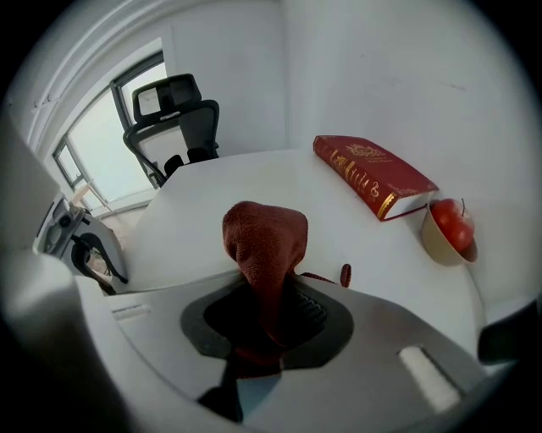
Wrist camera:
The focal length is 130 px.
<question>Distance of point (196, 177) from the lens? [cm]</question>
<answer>29.3 cm</answer>
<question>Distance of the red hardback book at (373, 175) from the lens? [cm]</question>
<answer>16.9 cm</answer>
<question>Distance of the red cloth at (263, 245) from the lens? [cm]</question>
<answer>8.8 cm</answer>
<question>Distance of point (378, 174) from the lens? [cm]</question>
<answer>17.0 cm</answer>
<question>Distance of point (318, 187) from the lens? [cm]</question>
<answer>23.2 cm</answer>
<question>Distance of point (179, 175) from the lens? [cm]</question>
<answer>31.2 cm</answer>
